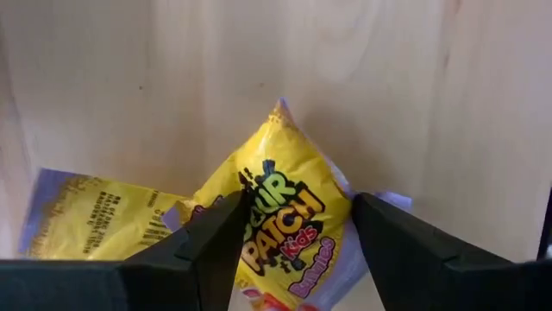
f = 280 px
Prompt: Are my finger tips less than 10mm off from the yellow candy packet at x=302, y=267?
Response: No

